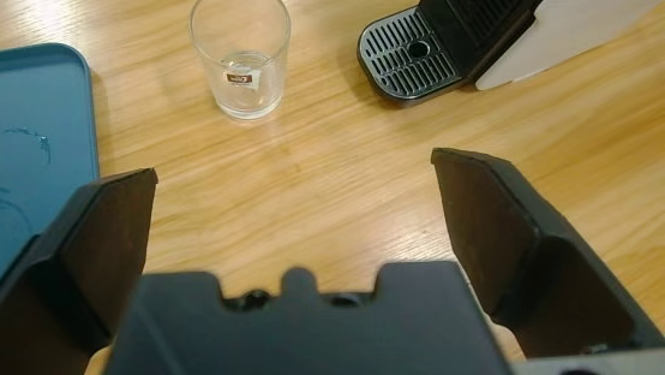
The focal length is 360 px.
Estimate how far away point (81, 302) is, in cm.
7.9
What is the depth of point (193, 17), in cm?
25.3
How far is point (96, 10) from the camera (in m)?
0.342
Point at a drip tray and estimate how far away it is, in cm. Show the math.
Pixel: (407, 65)
Opposite edges: (381, 19), (425, 96)
Span in pixels = sqrt((425 - 381)^2 + (96 - 19)^2) = 89 px
Real span ≈ 8.3 cm
Distance = focal length * real span / span in pixels = 360 * 8.3 / 89 = 33.6 cm
